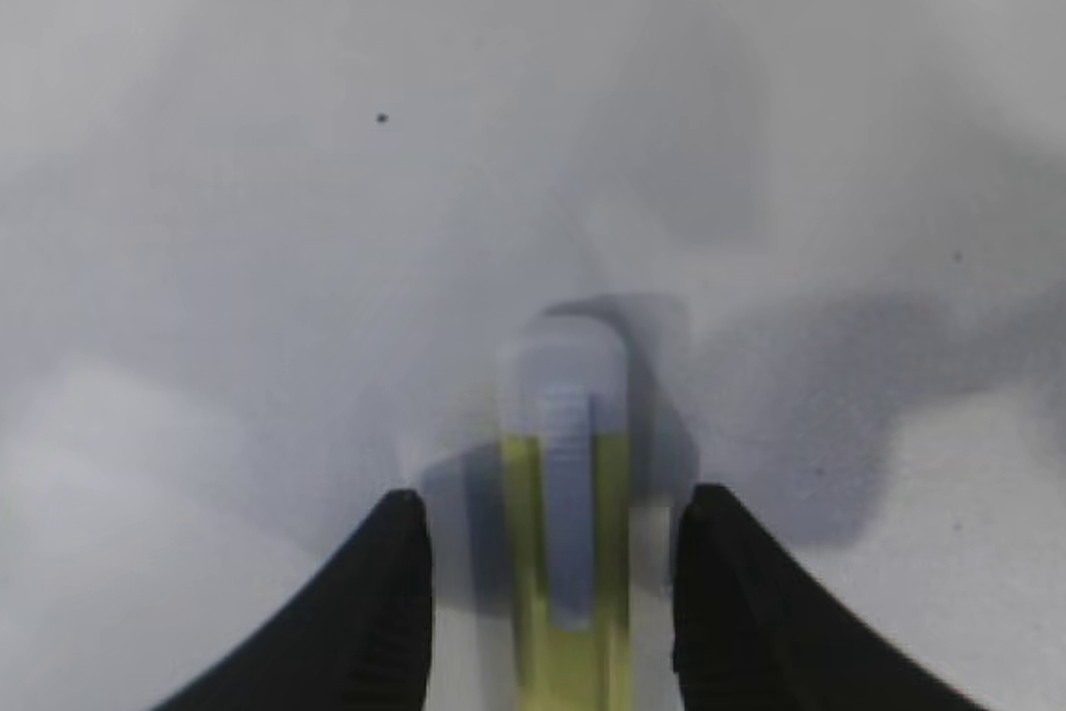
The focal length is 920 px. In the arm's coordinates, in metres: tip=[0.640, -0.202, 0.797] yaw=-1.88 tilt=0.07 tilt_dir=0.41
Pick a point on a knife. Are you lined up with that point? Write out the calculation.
Knife: pixel (569, 547)
Going straight down, the gripper lands at: (549, 515)
Gap right in the image: about 0.003 m
Gap up in the image: about 0.002 m
Image right, in the arm's axes = (cos(yaw), sin(yaw)) = (cos(-1.88), sin(-1.88)) = (-0.304, -0.953)
Image up, in the arm's axes = (-sin(yaw), cos(yaw)) = (0.953, -0.304)
Move = gap right * image right + gap up * image up = 0.003 * (-0.304, -0.953) + 0.002 * (0.953, -0.304) = (0.001, -0.003) m
Target = tip + move = (0.640, -0.202) + (0.001, -0.003) = (0.641, -0.205) m
Distance to move = sqrt(0.001^2 + (-0.003)^2) = 0.003 m
Lined up (within 0.02 m)? 0.003 < 0.02, so yes
